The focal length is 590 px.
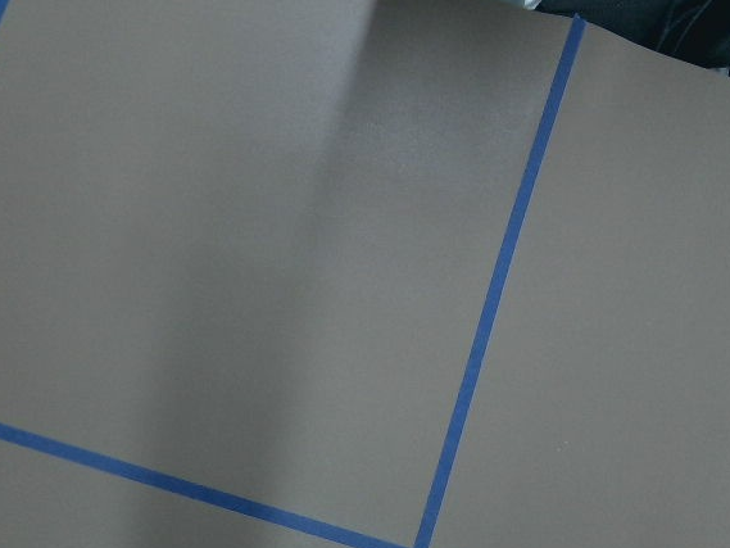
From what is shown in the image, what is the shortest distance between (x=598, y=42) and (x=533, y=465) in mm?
312

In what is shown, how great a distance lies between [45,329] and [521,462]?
0.338 meters

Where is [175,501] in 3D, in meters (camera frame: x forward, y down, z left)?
(0.393, 0.151, 0.126)

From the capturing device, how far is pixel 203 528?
1.289 ft

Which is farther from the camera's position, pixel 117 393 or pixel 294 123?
pixel 294 123

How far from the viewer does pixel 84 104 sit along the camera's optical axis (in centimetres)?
41.6

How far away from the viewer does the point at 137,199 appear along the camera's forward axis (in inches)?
16.22

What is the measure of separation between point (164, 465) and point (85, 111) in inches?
9.91

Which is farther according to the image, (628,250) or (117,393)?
(628,250)

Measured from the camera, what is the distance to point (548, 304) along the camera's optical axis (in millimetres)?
425

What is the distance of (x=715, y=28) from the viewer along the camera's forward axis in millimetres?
513

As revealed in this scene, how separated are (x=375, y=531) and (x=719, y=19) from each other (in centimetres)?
50.1

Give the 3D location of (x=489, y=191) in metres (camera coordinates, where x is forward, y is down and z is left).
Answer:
(0.429, -0.059, -0.090)

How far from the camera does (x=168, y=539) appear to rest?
0.391m

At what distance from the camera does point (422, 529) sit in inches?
15.86

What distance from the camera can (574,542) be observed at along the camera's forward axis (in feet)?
1.342

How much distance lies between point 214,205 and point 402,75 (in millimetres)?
165

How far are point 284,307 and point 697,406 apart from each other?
30.2cm

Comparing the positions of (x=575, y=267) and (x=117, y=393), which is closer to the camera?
(x=117, y=393)

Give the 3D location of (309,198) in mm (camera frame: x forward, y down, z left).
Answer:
(420, -54, 39)

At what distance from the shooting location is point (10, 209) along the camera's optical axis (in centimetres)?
40.5
